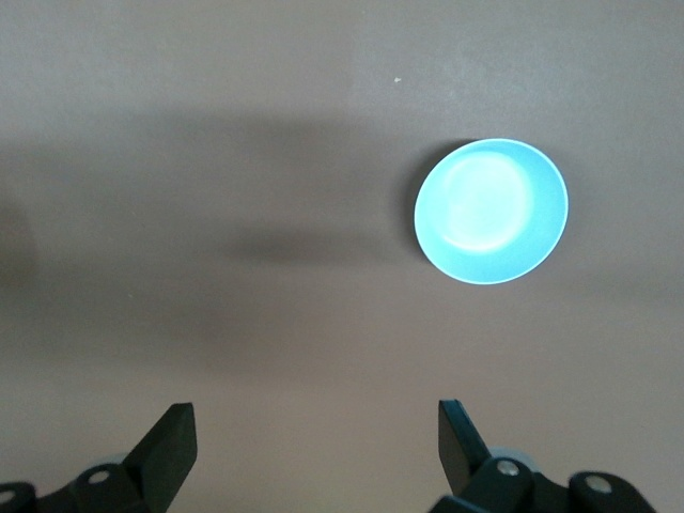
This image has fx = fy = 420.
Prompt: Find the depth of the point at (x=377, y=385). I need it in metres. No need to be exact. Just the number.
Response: 0.44

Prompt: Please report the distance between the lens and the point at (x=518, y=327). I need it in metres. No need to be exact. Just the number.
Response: 0.40

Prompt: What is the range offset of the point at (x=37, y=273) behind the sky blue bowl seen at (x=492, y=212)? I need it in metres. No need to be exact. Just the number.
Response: 0.07

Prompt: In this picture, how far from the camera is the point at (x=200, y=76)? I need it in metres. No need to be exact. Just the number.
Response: 0.35

